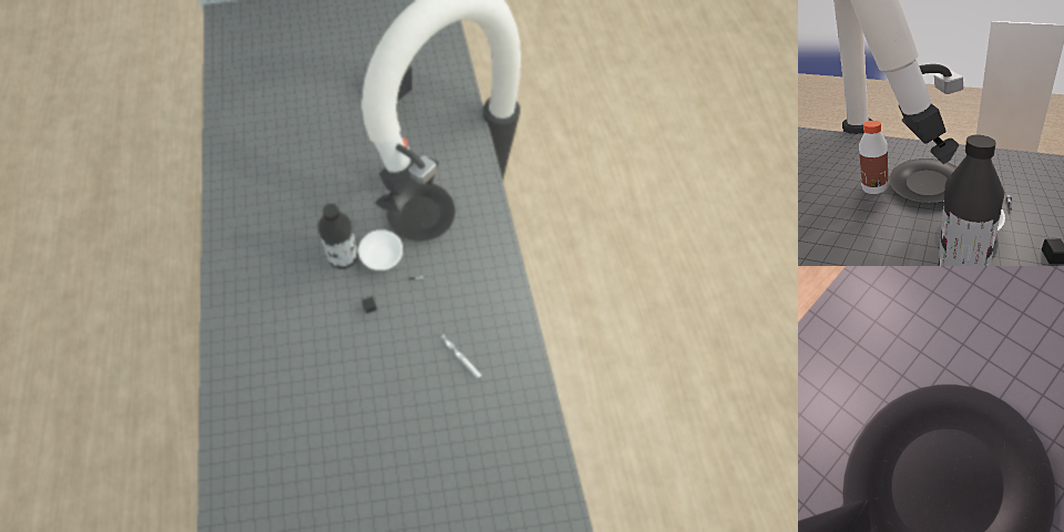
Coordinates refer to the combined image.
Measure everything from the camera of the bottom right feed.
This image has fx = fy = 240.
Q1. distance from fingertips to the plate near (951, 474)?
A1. That's about 0.087 m.

